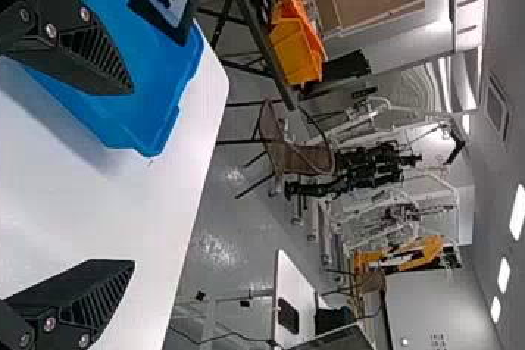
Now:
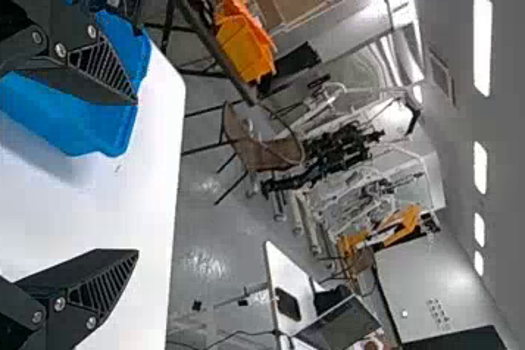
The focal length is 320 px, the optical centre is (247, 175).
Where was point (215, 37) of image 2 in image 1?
[267, 35]
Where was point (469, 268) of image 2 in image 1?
[484, 310]
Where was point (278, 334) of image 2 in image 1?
[273, 344]
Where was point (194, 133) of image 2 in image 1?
[231, 125]
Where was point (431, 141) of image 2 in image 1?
[471, 175]
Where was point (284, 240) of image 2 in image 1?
[297, 244]
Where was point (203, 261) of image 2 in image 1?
[214, 251]
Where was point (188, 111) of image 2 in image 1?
[230, 102]
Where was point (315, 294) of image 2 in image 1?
[317, 310]
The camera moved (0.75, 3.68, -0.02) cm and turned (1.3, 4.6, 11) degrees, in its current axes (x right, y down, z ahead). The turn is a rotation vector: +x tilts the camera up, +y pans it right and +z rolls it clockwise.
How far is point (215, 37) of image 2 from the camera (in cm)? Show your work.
In image 1: (267, 35)
Lens distortion: small
With the camera's turn undone = (267, 35) rotated by (-1.3, -4.6, -11) degrees = (215, 45)
Disparity in y = 45 − 37 = 8 px, too small to triangulate
Estimated depth ≈ 141.8 cm
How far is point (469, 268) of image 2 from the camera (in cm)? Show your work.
In image 1: (484, 310)
Lens distortion: small
With the camera's turn undone = (484, 310) rotated by (-1.3, -4.6, -11) degrees = (469, 267)
Disparity in y = 267 − 268 = -1 px, too small to triangulate
Estimated depth ≈ 687.3 cm
